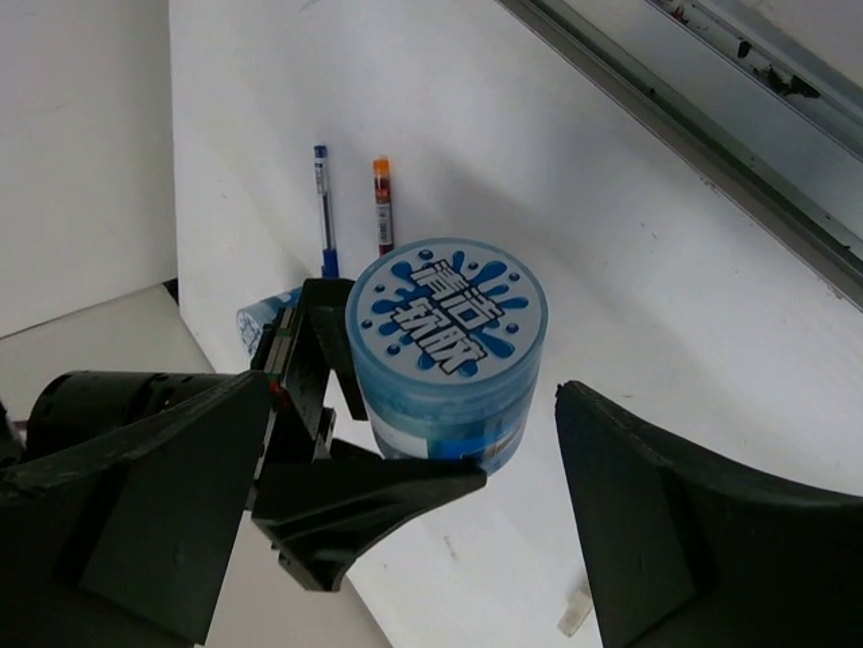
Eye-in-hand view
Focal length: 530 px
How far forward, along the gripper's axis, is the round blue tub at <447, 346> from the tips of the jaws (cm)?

1.1 centimetres

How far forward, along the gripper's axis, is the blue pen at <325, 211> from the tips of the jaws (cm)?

26.2 centimetres

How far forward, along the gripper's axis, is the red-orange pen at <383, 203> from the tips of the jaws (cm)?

21.6 centimetres

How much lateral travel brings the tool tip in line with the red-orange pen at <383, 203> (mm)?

left: 29 millimetres

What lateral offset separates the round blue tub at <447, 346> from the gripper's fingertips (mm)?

right: 10 millimetres

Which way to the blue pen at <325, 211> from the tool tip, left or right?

left

